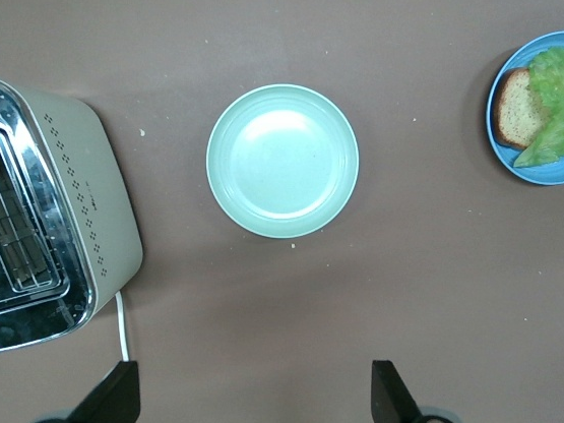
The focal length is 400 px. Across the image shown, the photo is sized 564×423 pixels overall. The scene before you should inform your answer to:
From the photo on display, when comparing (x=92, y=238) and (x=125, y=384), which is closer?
(x=125, y=384)

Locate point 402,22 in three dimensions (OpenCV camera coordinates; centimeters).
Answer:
(15.8, -24.6, 51.6)

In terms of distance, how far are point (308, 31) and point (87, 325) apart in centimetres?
50.8

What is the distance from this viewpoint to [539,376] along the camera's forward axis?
2.003 ft

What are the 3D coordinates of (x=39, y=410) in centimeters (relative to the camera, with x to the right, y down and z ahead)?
(-36.3, 29.7, 57.7)

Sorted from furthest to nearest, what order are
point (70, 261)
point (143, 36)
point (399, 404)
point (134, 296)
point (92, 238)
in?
point (134, 296) > point (143, 36) > point (92, 238) > point (70, 261) > point (399, 404)

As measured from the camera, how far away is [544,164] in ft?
1.777

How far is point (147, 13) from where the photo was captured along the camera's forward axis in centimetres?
49.8

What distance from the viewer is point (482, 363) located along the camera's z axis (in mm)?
602

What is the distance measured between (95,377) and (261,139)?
16.74 inches

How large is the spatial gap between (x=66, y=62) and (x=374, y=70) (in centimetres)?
39.8

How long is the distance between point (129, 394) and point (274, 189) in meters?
0.411

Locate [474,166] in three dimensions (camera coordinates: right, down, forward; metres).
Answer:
(0.269, -0.063, 0.551)

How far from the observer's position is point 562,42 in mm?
517

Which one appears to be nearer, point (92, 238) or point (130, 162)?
point (92, 238)

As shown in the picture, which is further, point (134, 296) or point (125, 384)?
point (134, 296)

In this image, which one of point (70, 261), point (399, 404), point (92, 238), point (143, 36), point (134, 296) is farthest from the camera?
point (134, 296)

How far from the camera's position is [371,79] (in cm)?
52.5

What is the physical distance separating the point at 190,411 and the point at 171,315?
0.158m

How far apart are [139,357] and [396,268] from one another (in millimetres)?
398

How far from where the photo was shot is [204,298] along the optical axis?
56.2cm

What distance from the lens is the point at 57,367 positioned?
567 mm

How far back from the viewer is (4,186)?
377mm
